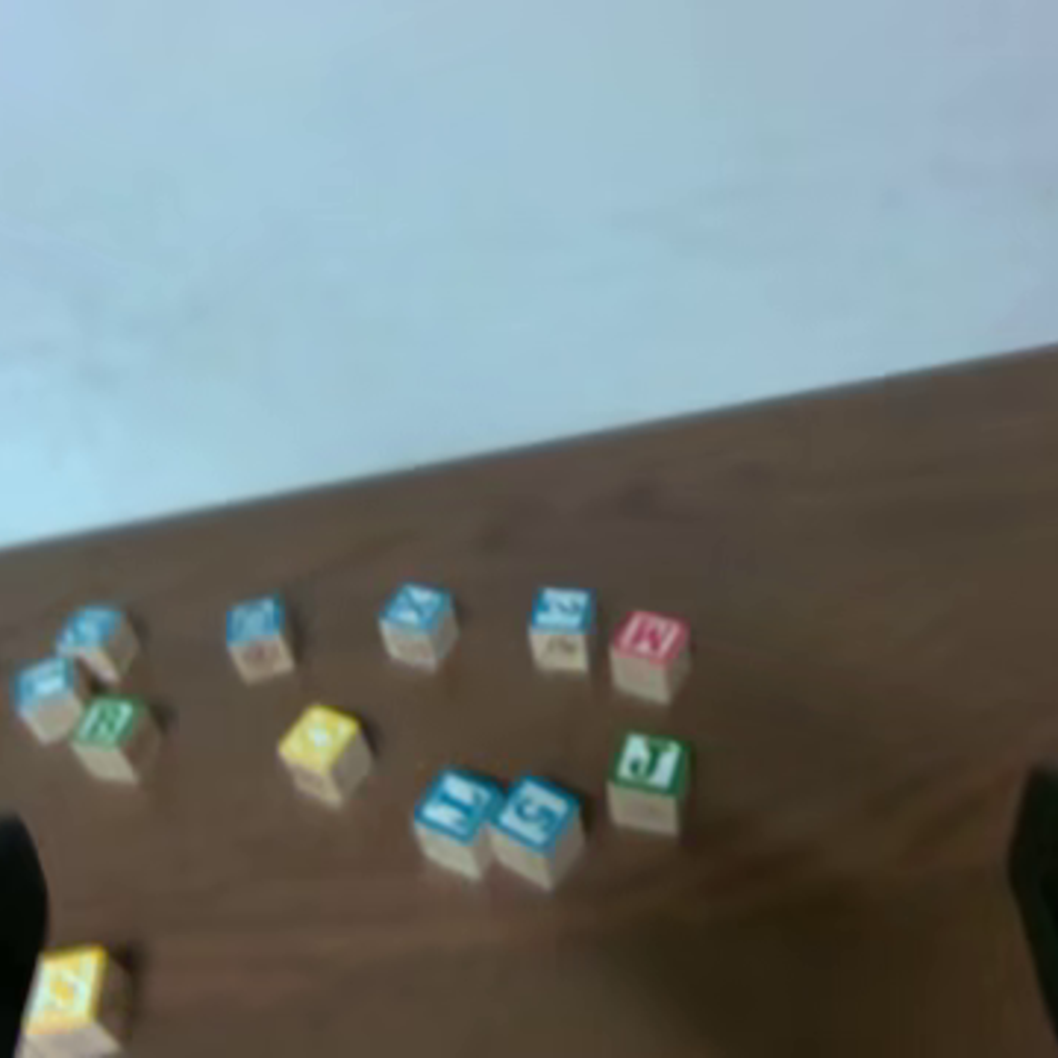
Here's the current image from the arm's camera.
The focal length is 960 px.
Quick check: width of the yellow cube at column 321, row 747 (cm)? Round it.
It measures about 4 centimeters.
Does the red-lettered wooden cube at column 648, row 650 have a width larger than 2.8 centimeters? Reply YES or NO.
YES
